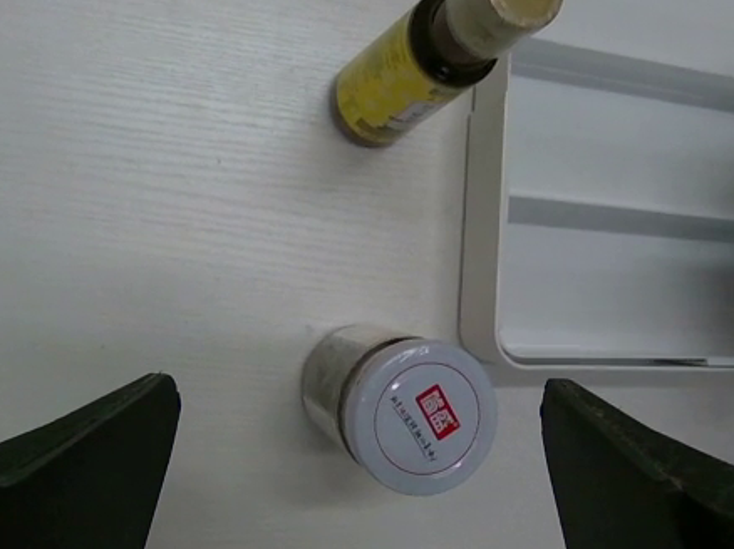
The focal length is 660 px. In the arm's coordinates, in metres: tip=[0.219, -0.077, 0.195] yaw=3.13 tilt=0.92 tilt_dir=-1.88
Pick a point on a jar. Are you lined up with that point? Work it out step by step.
Jar: at (404, 402)
Going straight down, the gripper lands at: (237, 343)
Offset right in the picture ≈ 0.048 m
Offset up in the picture ≈ -0.017 m
Picture right, in the arm's axes = (cos(yaw), sin(yaw)) = (cos(3.13), sin(3.13)) = (-1.000, 0.012)
Picture up, in the arm's axes = (-sin(yaw), cos(yaw)) = (-0.012, -1.000)
Move = offset right × picture right + offset up × picture up = 0.048 × (-1.000, 0.012) + (-0.017) × (-0.012, -1.000) = (-0.048, 0.018) m
New position = tip + move = (0.219, -0.077) + (-0.048, 0.018) = (0.171, -0.059) m
Length of the move = √((-0.048)² + 0.018²) = 0.051 m
Lined up (within 0.02 m)? 0.051 ≥ 0.02, so no
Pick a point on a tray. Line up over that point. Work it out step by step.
Tray: at (691, 123)
Going straight down, the gripper lands at: (237, 343)
Offset right in the picture ≈ 0.270 m
Offset up in the picture ≈ 0.131 m
Picture right, in the arm's axes = (cos(yaw), sin(yaw)) = (cos(3.13), sin(3.13)) = (-1.000, 0.012)
Picture up, in the arm's axes = (-sin(yaw), cos(yaw)) = (-0.012, -1.000)
Move = offset right × picture right + offset up × picture up = 0.270 × (-1.000, 0.012) + 0.131 × (-0.012, -1.000) = (-0.272, -0.128) m
New position = tip + move = (0.219, -0.077) + (-0.272, -0.128) = (-0.053, -0.205) m
Length of the move = √((-0.272)² + (-0.128)²) = 0.301 m
Lined up before moving (within 0.02 m)? 0.301 ≥ 0.02, so no
